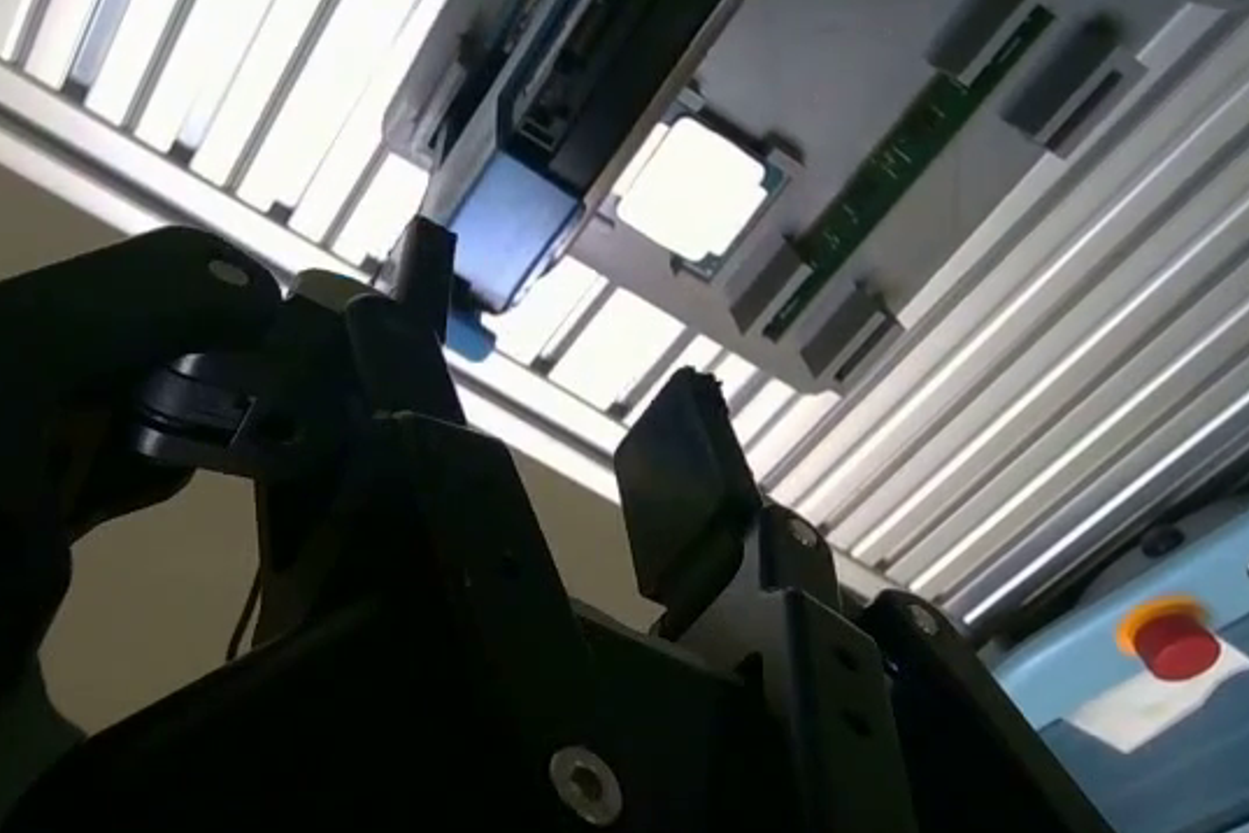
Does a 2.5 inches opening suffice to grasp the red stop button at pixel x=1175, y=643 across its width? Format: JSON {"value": true}
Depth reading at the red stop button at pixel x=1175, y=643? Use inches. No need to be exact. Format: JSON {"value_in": 15}
